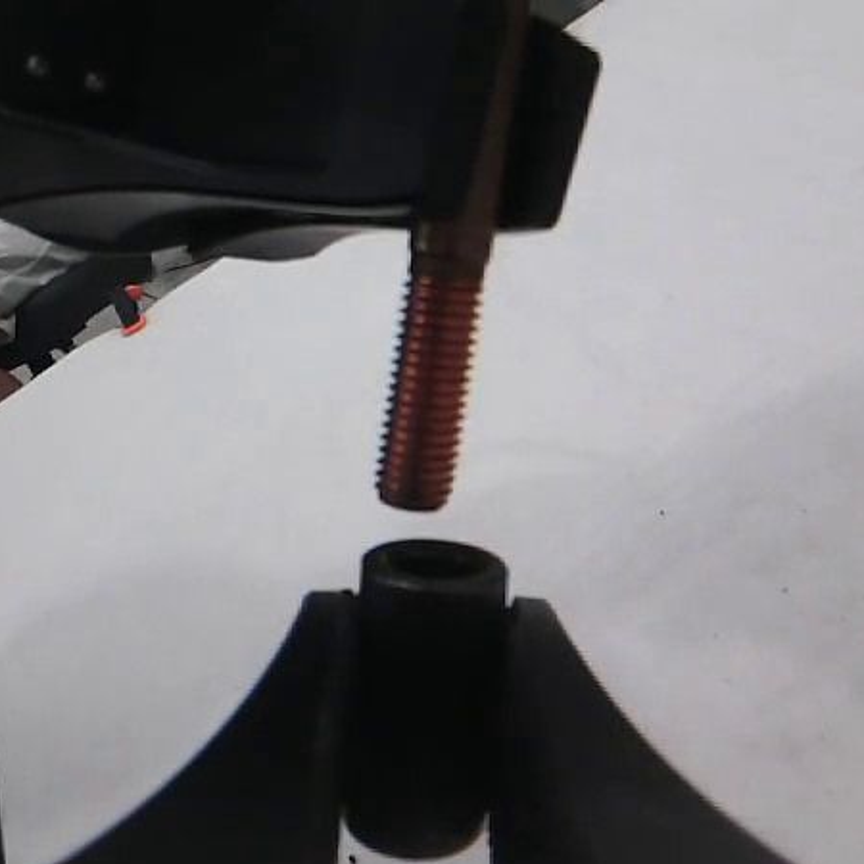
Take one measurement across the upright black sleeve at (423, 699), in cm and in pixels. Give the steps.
True size ≈ 3.7 cm
Endpoints: (407, 859), (440, 542)
Size in pixels = √((440 − 407)² + (859 − 542)²) = 319 px
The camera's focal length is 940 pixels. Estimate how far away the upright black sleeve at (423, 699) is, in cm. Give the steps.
Depth = focal length × true size ÷ size in pixels = 940 × 3.7 ÷ 319 = 10.9 cm
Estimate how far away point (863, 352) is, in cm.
34.6
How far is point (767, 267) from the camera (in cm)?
40.1
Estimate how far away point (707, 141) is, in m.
0.490
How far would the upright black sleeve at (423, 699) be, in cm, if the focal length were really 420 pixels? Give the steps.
Depth = focal length × true size ÷ size in pixels = 420 × 3.7 ÷ 319 = 4.9 cm
